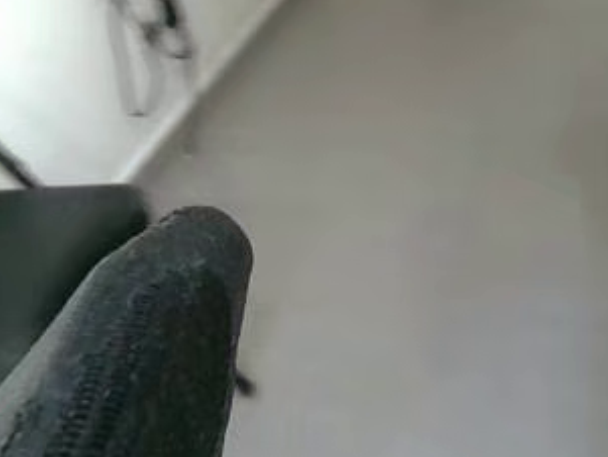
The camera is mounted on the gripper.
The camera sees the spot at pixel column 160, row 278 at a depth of 8 cm.
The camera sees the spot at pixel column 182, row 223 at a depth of 10 cm.
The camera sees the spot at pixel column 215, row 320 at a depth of 9 cm.
